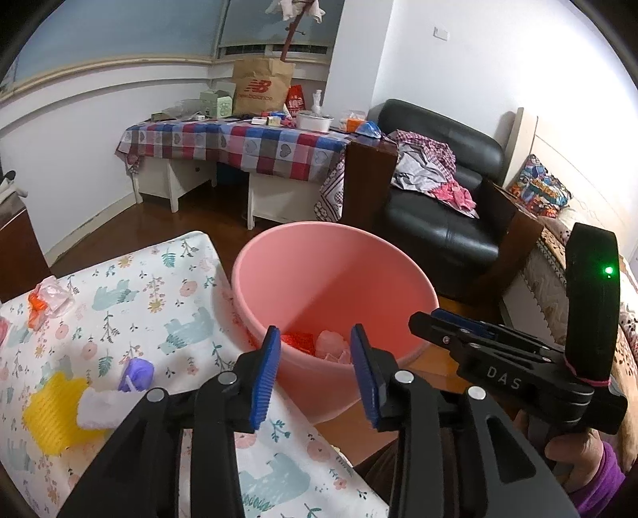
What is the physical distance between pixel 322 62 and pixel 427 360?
1729 millimetres

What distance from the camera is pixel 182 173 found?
1187 millimetres

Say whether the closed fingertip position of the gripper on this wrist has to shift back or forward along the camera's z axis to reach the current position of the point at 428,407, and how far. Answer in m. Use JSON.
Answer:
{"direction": "back", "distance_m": 0.071}

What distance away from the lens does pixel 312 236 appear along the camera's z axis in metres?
0.334

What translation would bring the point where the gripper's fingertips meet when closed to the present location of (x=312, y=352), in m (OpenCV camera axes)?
(-0.008, 0.106, 0.276)

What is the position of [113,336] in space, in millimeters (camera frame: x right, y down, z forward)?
(-209, 68, 181)

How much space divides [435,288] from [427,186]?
0.469m

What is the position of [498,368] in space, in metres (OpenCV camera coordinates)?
(0.087, 0.047, 0.087)

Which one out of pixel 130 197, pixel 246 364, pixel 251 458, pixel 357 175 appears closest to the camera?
pixel 246 364

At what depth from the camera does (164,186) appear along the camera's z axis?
116.6cm

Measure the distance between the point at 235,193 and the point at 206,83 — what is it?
1.034 metres

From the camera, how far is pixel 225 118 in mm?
1031

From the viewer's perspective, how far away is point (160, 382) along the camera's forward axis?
16.6 cm

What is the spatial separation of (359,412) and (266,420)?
0.580 metres

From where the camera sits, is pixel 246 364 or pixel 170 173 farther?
pixel 170 173

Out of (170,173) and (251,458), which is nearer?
(251,458)

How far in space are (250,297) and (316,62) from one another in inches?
64.25

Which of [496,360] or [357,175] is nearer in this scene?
[496,360]

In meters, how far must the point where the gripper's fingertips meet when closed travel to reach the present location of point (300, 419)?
0.092

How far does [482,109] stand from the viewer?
1020 mm

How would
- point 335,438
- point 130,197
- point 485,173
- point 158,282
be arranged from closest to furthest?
1. point 158,282
2. point 335,438
3. point 485,173
4. point 130,197

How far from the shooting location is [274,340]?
0.103 meters

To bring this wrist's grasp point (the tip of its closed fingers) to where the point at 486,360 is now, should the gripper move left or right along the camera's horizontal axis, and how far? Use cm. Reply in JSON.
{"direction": "right", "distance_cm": 8.3}

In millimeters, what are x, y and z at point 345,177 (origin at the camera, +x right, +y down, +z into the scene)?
(103, -345, 858)

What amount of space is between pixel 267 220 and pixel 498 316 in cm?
132.2

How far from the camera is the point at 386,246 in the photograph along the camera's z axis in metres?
0.322

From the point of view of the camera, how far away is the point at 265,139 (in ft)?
2.856
